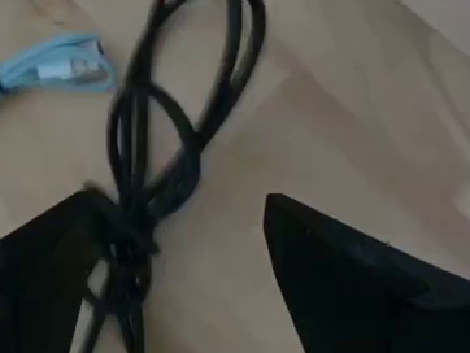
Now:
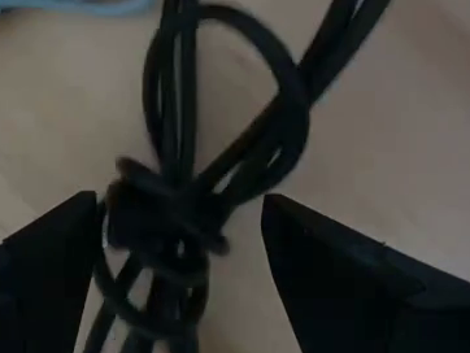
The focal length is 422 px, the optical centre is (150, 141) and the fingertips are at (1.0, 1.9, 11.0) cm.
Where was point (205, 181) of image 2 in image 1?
[143, 202]
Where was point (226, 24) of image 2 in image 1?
[157, 100]
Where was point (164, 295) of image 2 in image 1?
[118, 283]
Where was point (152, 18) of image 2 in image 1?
[116, 95]
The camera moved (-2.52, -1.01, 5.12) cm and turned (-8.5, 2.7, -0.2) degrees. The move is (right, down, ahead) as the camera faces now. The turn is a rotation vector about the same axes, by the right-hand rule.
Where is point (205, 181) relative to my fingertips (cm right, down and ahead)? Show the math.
Same point in image 1: (143, 202)
Lens distortion: small
Corrected for the turn = (143, 202) rotated by (8.5, -2.7, 0.2) degrees = (123, 139)
Disparity in x = 123 - 205 = -82 px
Pixels from centre = 123 - 150 = -27 px
Depth = (focal length · move right - pixels from centre · move ahead) / disparity = (422 · (-2.52) - (-27) · 5.12) / (-82) = (-1063.44 - (-138.24)) / (-82) = -925.2 / (-82) = 11.3 cm
Right of the camera = (x - centre x) · depth / focal length = (205 - 150) · 11.3 / 422 = 1.5 cm
Down from the camera = (y - centre y) · depth / focal length = (181 - 141) · 11.3 / 422 = 1.1 cm
Offset = (right, down, depth) - fingertips = (1.5, 1.1, 11.3) - (1.0, 1.9, 11.0) = (0.5, -0.8, 0.3) cm
Between the fingers? maybe
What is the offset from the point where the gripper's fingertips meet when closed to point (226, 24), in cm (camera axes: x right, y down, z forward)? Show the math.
Same point in image 1: (157, 100)
Lens distortion: small
Corrected for the turn = (157, 100) rotated by (8.5, -2.7, 0.2) degrees = (137, 35)
Disparity in x = 137 - 226 = -89 px
Pixels from centre = 137 - 150 = -13 px
Depth = (focal length · move right - pixels from centre · move ahead) / disparity = (422 · (-2.52) - (-13) · 5.12) / (-89) = (-1063.44 - (-66.56)) / (-89) = -996.88 / (-89) = 11.2 cm
Right of the camera = (x - centre x) · depth / focal length = (226 - 150) · 11.2 / 422 = 2.0 cm
Down from the camera = (y - centre y) · depth / focal length = (24 - 141) · 11.2 / 422 = -3.1 cm
Offset = (right, down, depth) - fingertips = (2.0, -3.1, 11.2) - (1.0, 1.9, 11.0) = (1.0, -5.0, 0.2) cm
Between the fingers? no
